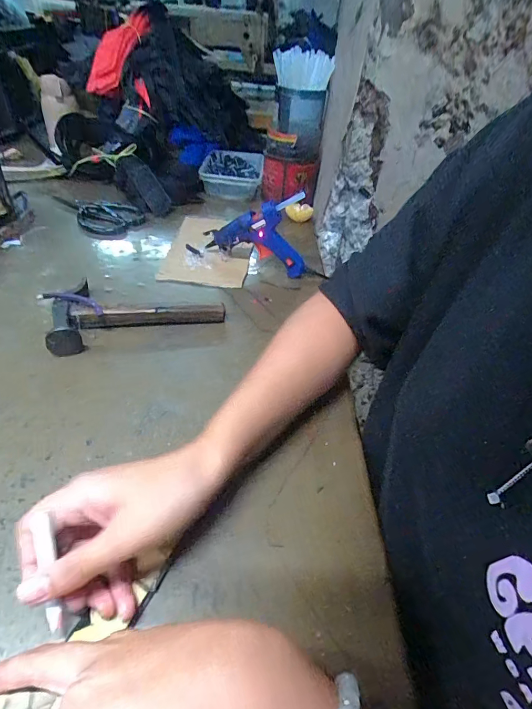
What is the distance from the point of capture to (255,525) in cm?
29.3

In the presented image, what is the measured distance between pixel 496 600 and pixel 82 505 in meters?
0.224

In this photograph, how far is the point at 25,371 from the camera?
1.279 ft

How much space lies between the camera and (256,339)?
0.455 metres

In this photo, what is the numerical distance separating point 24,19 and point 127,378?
1.584m

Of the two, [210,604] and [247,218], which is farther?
[247,218]

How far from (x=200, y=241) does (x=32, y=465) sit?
0.408 meters

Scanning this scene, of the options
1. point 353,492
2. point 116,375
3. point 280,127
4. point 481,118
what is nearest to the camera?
point 353,492

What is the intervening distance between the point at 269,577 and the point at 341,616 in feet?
0.168

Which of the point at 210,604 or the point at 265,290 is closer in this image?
the point at 210,604

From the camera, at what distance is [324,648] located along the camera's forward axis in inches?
9.37

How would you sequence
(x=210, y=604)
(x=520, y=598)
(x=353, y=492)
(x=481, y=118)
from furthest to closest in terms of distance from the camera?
1. (x=481, y=118)
2. (x=353, y=492)
3. (x=210, y=604)
4. (x=520, y=598)

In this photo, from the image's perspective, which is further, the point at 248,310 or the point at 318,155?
the point at 318,155

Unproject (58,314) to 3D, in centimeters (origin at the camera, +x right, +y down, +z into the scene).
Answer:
(-22.4, -4.3, 42.0)

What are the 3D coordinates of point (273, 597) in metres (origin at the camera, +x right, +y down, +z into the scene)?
(0.005, 0.161, 0.257)

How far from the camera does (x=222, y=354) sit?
431 mm

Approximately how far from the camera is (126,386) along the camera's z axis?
0.385 metres

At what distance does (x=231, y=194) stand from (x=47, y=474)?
607 mm

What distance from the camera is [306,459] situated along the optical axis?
0.339m

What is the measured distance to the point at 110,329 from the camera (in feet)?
1.455

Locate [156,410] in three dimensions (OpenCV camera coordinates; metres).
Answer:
(-0.102, 0.053, 0.364)

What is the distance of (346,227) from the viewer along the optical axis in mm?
613

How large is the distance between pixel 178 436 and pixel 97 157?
0.649 m
